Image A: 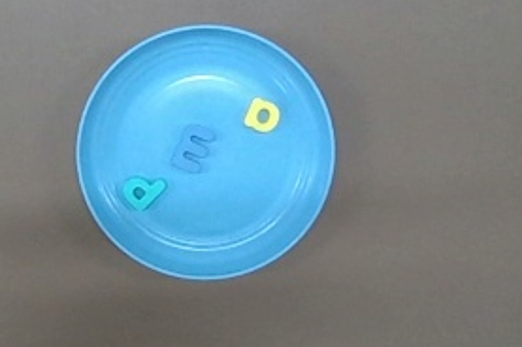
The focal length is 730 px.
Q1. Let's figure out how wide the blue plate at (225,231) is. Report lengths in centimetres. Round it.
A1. Something like 20 cm.

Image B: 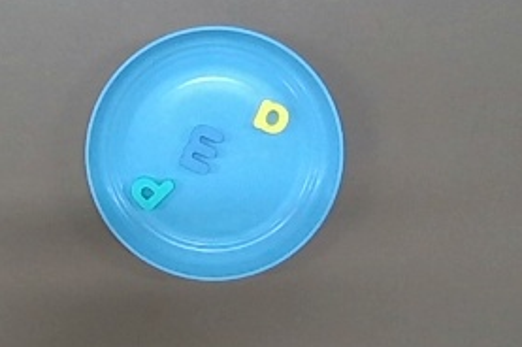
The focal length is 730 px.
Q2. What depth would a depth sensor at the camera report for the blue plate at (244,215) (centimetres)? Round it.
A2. The depth is 58 cm.

